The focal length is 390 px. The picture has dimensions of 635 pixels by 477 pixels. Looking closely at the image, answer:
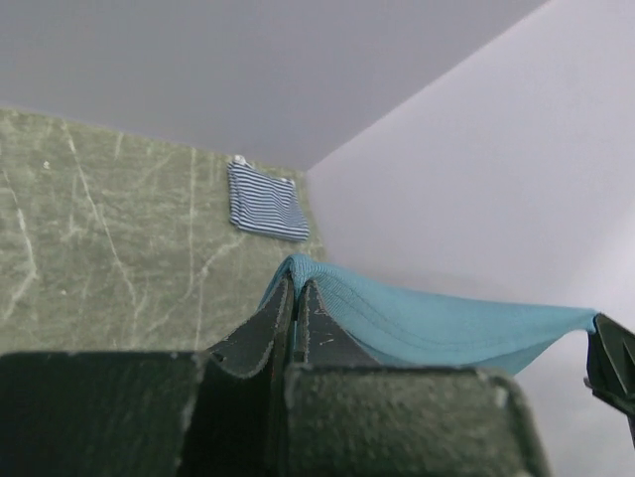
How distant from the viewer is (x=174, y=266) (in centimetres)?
66.8

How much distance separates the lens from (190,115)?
2.366 feet

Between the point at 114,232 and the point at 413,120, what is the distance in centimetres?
65.9

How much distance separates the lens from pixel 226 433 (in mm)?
47

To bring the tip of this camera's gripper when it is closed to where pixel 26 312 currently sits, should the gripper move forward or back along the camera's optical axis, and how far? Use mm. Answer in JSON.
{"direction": "forward", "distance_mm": 338}

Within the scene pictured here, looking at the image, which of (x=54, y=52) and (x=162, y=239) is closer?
(x=54, y=52)

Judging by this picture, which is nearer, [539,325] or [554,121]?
[539,325]

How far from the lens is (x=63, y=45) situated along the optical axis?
0.51 meters

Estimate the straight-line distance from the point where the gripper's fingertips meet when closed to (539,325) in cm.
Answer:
28.6

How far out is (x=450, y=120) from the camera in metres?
0.83

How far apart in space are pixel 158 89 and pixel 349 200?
0.51m

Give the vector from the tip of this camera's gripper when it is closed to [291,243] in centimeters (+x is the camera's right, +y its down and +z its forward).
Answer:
(-5.3, -1.1, 77.0)

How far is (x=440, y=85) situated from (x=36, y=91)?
74.8cm

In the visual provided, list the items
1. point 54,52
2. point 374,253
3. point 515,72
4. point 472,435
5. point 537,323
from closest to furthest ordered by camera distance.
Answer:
point 472,435 < point 537,323 < point 54,52 < point 515,72 < point 374,253

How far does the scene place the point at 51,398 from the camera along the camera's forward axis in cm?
3.1

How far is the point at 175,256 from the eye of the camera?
67.8cm

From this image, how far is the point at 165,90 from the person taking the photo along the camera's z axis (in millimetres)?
643

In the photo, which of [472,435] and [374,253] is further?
[374,253]

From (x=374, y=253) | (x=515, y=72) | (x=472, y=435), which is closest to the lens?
(x=472, y=435)

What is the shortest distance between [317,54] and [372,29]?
0.329ft

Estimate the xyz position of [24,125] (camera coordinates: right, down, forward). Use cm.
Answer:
(-43.8, -17.3, 57.6)

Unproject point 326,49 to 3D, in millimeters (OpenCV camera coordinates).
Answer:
(19, -331, 667)

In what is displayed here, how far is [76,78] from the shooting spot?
56.5 centimetres

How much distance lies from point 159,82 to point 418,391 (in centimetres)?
70.0

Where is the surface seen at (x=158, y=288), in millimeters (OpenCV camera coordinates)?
(-257, 78, 631)

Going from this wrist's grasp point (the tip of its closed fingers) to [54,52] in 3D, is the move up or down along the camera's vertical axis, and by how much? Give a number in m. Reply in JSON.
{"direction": "up", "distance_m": 0.272}

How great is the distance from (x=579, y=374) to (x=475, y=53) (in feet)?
2.12
